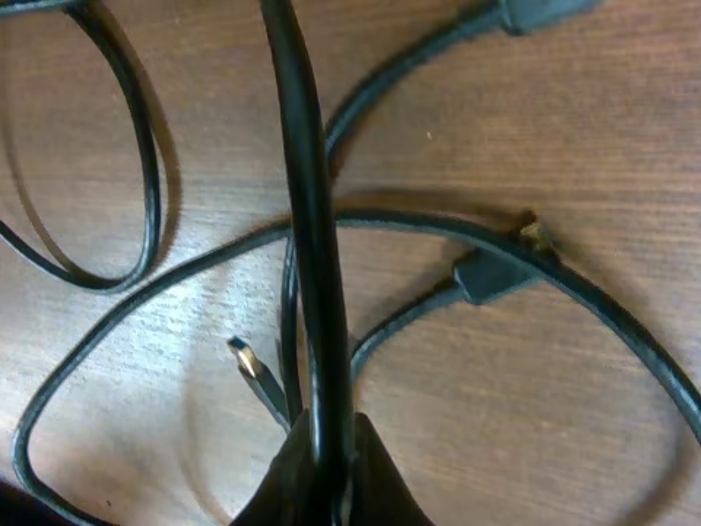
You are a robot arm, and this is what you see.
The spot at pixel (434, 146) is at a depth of 13.2 cm.
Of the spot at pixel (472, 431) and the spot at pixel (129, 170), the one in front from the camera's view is the spot at pixel (472, 431).
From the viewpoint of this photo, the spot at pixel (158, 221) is 18.6 cm away.
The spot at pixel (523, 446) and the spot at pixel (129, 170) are 17.6 cm apart.
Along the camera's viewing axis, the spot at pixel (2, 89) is 20.5 cm out.
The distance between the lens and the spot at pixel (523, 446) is 15.2 cm.
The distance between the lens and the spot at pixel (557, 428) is 14.5 cm.
